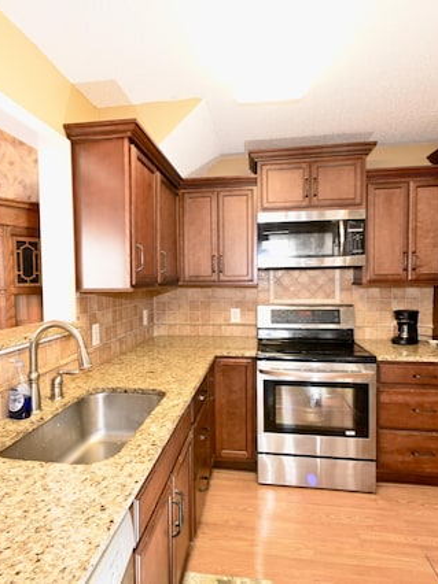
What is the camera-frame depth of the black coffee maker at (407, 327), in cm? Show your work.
Opposite edges: (405, 309), (405, 345)
Actual size parallel to the image plane ~ 28.6 cm
Size in pixels = 345 - 309 = 36 px
Focal length ~ 340 px
Depth = focal length * actual size / size in pixels = 340 * 28.6 / 36 = 270.1 cm
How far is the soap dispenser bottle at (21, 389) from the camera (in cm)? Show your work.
Opposite edges: (20, 359), (19, 420)
Actual size parallel to the image plane ~ 24.1 cm
Size in pixels = sqrt((20 - 19)**2 + (420 - 359)**2) = 61 px
Depth = focal length * actual size / size in pixels = 340 * 24.1 / 61 = 134.3 cm
